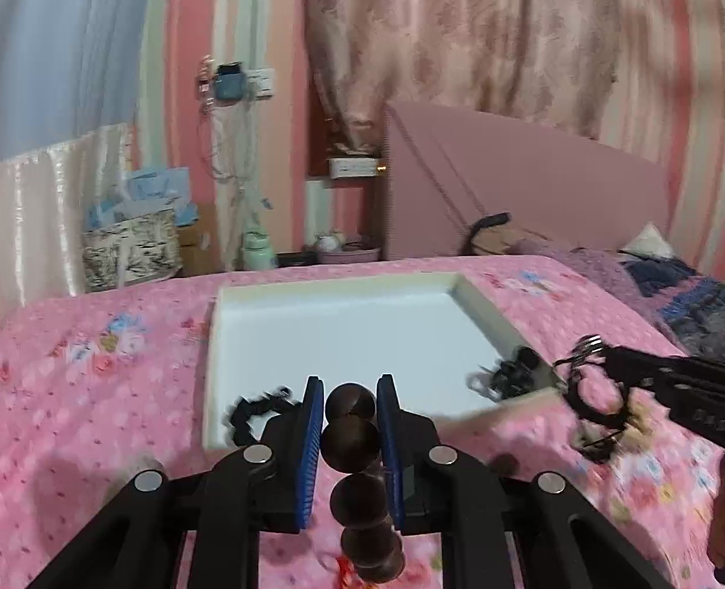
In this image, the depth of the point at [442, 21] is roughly 92 cm.
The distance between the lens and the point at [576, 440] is 28 cm.
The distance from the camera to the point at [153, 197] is 88 cm.
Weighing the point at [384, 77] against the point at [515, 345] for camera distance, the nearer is the point at [515, 345].
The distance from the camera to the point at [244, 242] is 110 cm.
